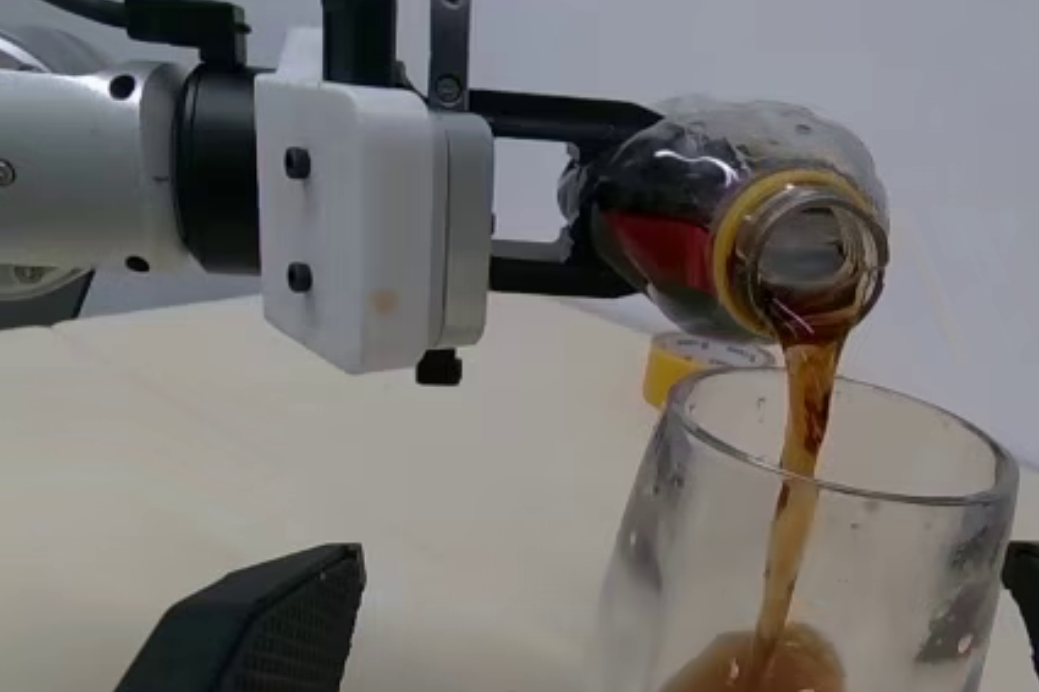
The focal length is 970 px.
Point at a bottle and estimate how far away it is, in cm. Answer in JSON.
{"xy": [737, 211], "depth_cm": 16.6}
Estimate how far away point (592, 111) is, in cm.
20.9
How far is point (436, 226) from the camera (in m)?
0.158
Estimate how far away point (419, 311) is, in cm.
16.2
